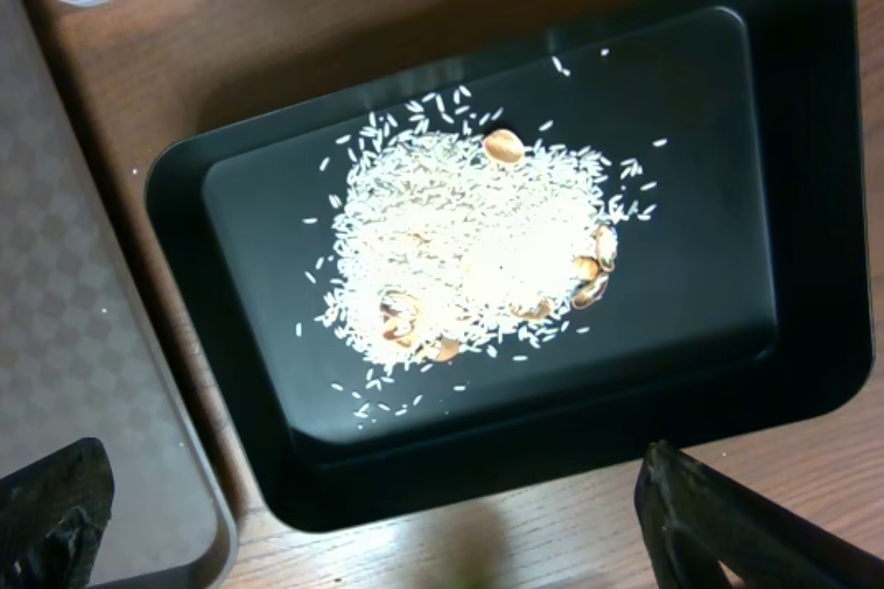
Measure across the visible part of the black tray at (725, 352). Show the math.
True size ≈ 27.1 cm
Edges: (201, 335), (860, 177)
Apparent size = √((860 - 201)² + (335 - 177)²) = 678 px
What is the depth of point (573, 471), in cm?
23.6
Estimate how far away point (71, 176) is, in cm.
24.6
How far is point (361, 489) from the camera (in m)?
0.267
